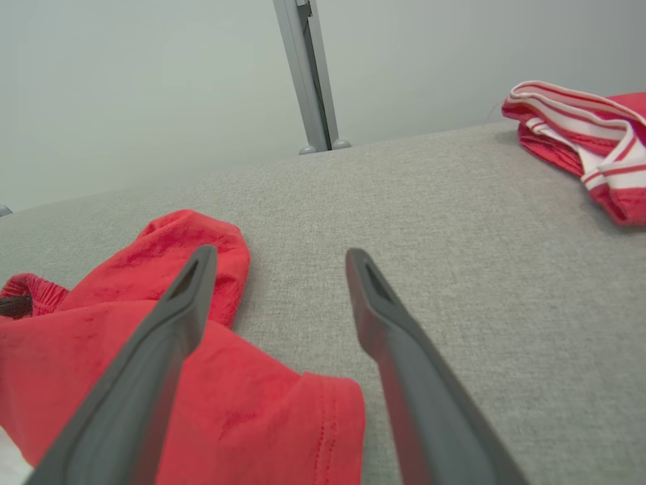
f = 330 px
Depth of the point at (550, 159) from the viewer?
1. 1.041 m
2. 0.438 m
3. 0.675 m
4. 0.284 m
4
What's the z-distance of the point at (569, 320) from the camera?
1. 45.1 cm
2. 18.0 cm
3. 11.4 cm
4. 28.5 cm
2
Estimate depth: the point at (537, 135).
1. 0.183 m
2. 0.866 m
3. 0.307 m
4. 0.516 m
3
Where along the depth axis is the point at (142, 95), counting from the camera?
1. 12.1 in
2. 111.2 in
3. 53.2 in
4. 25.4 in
4
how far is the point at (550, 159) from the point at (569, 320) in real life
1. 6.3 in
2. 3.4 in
1
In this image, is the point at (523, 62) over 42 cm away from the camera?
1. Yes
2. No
1
